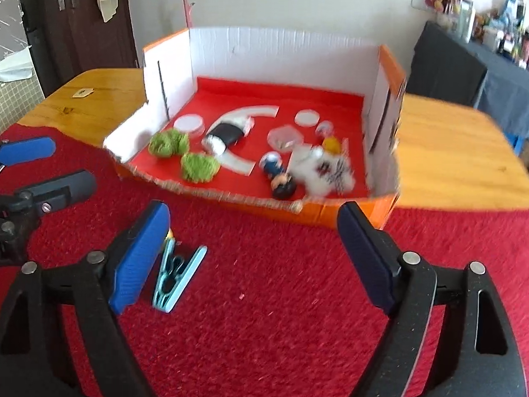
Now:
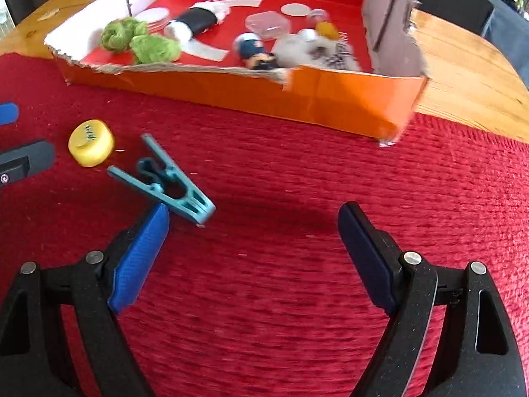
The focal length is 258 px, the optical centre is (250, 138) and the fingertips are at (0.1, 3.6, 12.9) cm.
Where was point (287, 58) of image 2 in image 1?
[300, 178]
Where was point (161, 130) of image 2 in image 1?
[206, 229]
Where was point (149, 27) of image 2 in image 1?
[190, 139]
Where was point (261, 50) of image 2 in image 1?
[281, 170]
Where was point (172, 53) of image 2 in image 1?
[214, 169]
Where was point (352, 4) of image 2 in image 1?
[354, 108]
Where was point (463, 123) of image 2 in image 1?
[439, 208]
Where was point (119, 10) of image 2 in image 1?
[160, 115]
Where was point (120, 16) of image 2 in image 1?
[161, 122]
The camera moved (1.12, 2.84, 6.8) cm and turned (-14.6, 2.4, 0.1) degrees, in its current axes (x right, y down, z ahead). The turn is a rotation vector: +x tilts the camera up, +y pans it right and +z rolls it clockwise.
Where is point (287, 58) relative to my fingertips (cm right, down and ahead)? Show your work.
In image 1: (300, 178)
Lens distortion: small
Corrected for the turn = (300, 178) rotated by (14.6, -2.4, -0.1) degrees = (289, 112)
Disparity in y = 112 − 58 = 54 px
Pixels from centre = 112 − 138 = -26 px
Depth = (focal length × move down − pixels from centre × move ahead) / disparity = (258 × 2.84 − (-26) × 6.8) / 54 = (732.72 − (-176.8)) / 54 = 909.52 / 54 = 16.8 cm
Right of the camera ≈ 2.5 cm
Down from the camera ≈ -5.5 cm
Offset = (right, down, depth) − fingertips = (2.5, -5.5, 16.8) − (0.1, 3.6, 12.9) = (2.4, -9.1, 3.9) cm
Would closing now pinch that exact spot? no
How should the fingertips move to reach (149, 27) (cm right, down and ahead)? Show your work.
In image 1: (190, 139)
Lens distortion: too large to triangulate
Depth ≈ 22.4 cm
Right of the camera ≈ -9.9 cm
Down from the camera ≈ -11.0 cm
Offset = (right, down, depth) − fingertips = (-9.9, -11.0, 22.4) − (0.1, 3.6, 12.9) = (-10.0, -14.6, 9.5) cm
Would closing now pinch that exact spot? no
